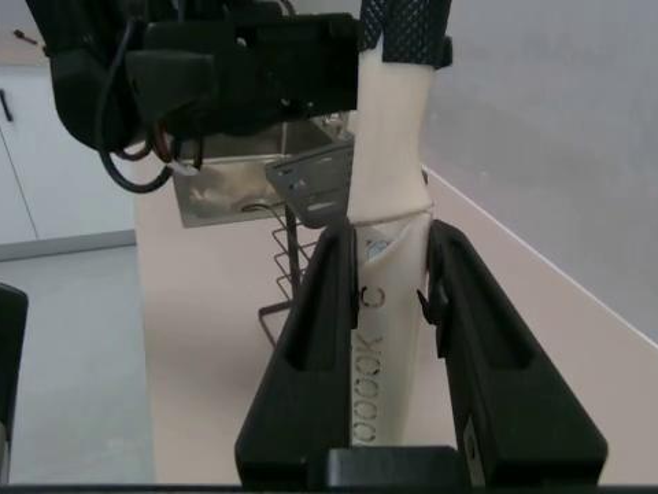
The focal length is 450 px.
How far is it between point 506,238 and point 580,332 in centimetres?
19.1

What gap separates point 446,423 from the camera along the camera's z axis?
1.272ft

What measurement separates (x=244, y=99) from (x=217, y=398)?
0.286m

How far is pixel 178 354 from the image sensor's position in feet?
1.491

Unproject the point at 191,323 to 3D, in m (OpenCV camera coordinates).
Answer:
(-0.146, 0.081, 0.490)

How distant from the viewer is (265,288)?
533 mm

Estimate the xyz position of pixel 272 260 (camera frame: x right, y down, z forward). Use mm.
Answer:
(-71, 17, 580)

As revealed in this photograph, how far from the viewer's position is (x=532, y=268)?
57.1 cm

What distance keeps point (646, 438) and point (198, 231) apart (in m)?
0.563

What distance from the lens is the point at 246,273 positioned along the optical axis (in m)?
0.558

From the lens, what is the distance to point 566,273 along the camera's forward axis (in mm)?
593

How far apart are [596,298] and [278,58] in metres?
0.538

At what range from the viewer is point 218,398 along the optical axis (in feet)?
1.343

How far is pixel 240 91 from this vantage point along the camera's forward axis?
0.218m

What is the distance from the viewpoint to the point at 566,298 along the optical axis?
521 mm

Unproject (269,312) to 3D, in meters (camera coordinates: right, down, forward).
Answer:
(-0.064, 0.072, 0.499)
